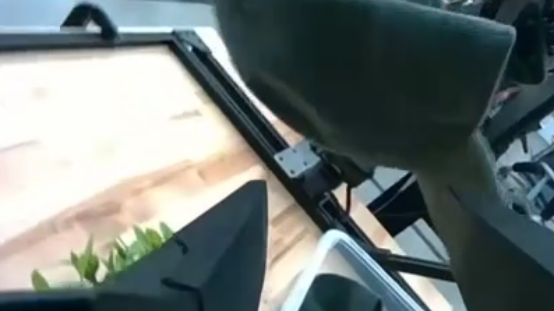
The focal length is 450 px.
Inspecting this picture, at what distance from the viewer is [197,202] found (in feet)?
2.048

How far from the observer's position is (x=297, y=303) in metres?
0.421

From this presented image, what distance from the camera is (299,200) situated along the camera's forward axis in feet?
2.526

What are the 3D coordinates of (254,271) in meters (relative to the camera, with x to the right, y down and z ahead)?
(-0.004, 0.023, 0.093)

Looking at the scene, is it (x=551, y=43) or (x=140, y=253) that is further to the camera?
(x=140, y=253)

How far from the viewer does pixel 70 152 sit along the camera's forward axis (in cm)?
54.8

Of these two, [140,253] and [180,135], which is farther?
[180,135]

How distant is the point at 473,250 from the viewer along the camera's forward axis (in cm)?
8.7

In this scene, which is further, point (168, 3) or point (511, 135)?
point (168, 3)

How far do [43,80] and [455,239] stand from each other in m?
0.606

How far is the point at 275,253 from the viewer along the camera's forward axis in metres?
0.659

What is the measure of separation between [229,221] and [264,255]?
0.86 inches

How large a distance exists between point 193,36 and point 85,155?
0.389 meters

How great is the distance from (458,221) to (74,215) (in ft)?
1.581

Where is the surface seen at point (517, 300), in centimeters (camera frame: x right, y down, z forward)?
(4.0, 2.4, 7.3)

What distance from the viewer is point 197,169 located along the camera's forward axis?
66.9 cm

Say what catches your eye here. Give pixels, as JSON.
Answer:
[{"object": "hat", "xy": [345, 23]}]

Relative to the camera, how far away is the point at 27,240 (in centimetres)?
45.5
